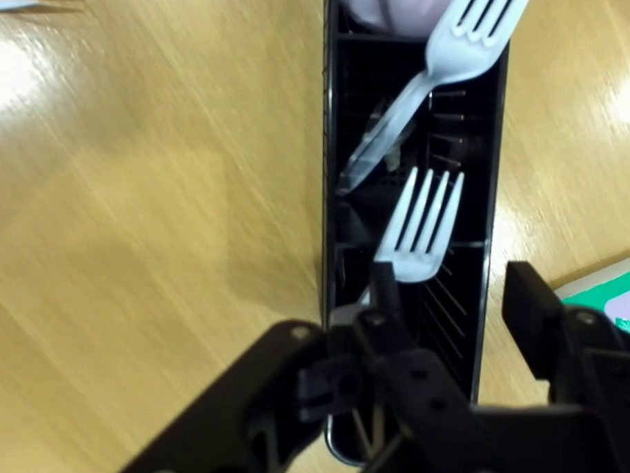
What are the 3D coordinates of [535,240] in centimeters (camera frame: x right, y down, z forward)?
(13.5, 0.3, 29.9)

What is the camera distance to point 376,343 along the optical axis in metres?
0.114

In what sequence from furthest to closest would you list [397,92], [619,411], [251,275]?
1. [251,275]
2. [397,92]
3. [619,411]

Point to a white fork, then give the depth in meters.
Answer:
(412, 262), 0.172 meters

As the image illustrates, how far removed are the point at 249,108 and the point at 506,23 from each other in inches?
5.61

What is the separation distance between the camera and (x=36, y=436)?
12.00 inches

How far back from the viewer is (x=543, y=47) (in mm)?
271

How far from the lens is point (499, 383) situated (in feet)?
1.056

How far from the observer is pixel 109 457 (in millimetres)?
311

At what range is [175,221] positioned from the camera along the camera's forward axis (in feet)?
0.913

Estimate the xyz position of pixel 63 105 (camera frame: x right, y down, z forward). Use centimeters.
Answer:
(-12.3, -6.4, 26.0)

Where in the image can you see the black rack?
(381, 71)

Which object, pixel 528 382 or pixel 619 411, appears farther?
pixel 528 382

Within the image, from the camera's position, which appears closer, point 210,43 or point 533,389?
point 210,43

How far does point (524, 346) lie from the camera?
0.144 meters

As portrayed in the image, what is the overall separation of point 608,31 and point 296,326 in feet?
0.866

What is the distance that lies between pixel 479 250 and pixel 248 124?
143 mm

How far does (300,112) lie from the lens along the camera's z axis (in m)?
0.267

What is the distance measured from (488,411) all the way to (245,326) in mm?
215
